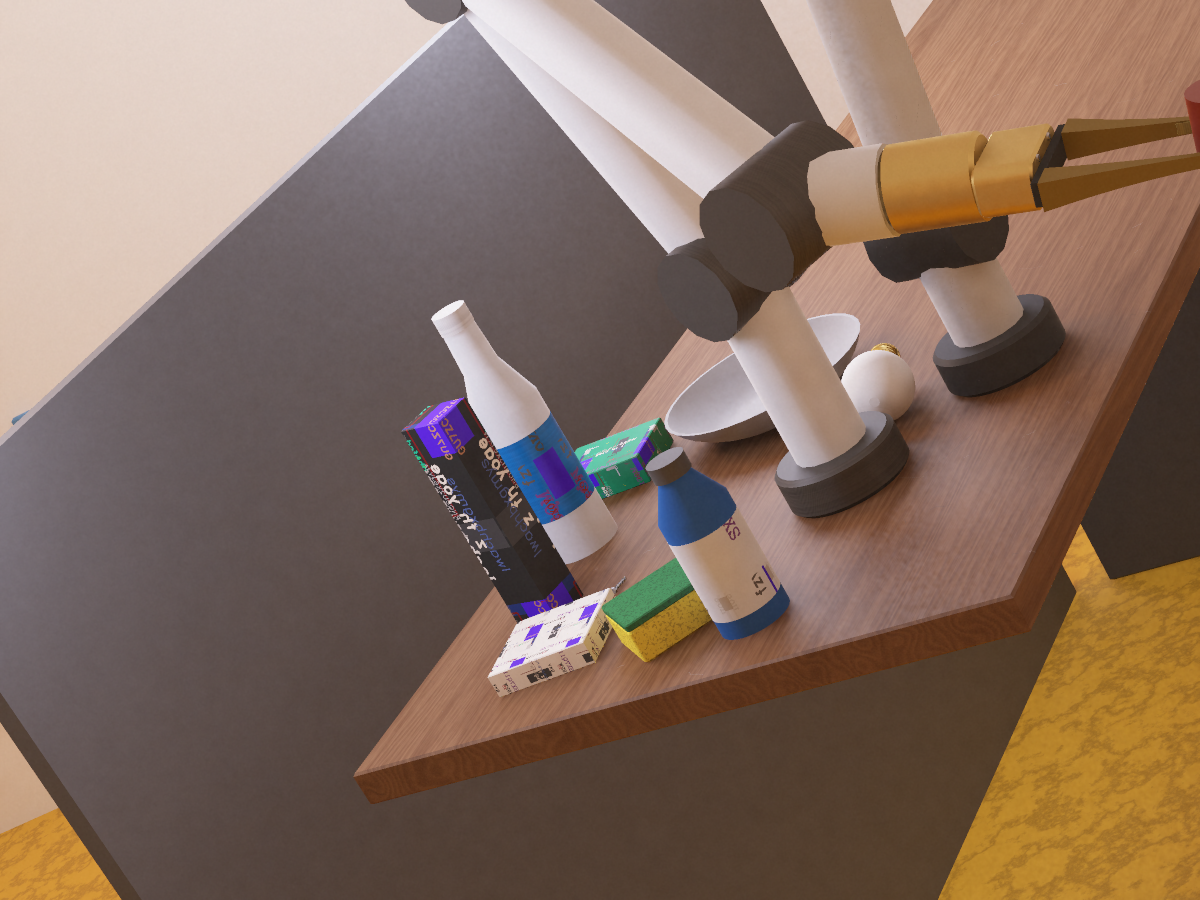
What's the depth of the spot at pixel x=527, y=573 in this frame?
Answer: Close to 224 centimeters.
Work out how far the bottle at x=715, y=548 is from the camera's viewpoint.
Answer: It's about 201 centimeters away.
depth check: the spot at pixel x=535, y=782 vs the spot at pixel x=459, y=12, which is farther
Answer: Farther: the spot at pixel x=535, y=782
